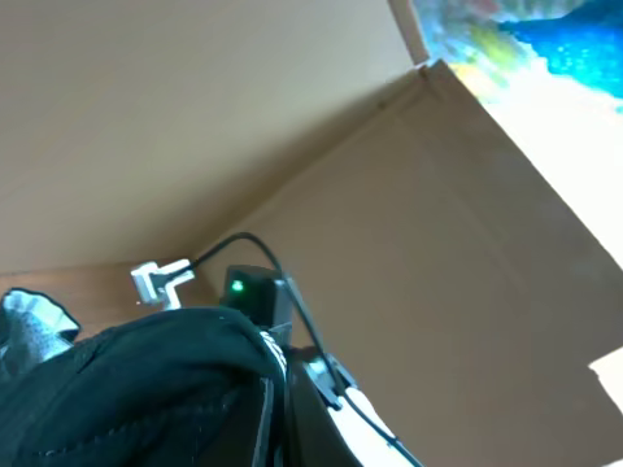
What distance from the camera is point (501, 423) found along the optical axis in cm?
84.4

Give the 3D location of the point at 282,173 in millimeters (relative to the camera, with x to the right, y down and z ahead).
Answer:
(-68, -138, 965)

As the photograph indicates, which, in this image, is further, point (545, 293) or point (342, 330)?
point (342, 330)

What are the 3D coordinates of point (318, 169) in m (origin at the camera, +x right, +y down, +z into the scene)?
(0.014, -0.144, 0.949)

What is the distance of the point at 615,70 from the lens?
190.6 centimetres

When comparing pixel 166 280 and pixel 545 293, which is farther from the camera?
pixel 545 293

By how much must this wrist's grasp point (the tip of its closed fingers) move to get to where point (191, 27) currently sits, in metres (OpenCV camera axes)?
(-0.129, -0.267, 0.373)

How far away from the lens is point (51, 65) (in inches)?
15.89

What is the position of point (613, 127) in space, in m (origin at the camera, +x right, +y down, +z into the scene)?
(1.293, -0.455, 1.887)

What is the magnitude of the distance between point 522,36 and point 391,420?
6.447 ft

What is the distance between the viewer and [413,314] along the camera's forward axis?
2.924 feet

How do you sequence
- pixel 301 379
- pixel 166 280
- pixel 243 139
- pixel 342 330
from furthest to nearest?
1. pixel 342 330
2. pixel 243 139
3. pixel 166 280
4. pixel 301 379

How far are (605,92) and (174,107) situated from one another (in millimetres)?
2040

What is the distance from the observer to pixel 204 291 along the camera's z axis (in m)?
1.059

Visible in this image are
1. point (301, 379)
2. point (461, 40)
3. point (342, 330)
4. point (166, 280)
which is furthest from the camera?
point (461, 40)

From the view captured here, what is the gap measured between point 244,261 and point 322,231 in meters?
0.228

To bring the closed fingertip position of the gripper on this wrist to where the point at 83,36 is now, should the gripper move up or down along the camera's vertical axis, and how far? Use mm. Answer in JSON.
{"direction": "up", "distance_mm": 228}

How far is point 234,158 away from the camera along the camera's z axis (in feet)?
2.580

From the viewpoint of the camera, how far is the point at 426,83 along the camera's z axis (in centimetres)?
87.6

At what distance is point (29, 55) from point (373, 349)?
2.602 ft

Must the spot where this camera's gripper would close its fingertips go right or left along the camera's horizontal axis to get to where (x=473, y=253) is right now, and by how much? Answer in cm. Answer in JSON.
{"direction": "right", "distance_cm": 32.5}

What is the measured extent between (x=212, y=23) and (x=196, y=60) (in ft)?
0.173

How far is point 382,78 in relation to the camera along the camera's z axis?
2.774ft

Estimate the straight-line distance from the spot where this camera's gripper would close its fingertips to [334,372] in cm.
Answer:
33.0

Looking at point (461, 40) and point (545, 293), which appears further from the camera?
point (461, 40)

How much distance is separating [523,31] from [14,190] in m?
2.281

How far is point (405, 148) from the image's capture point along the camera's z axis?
34.93 inches
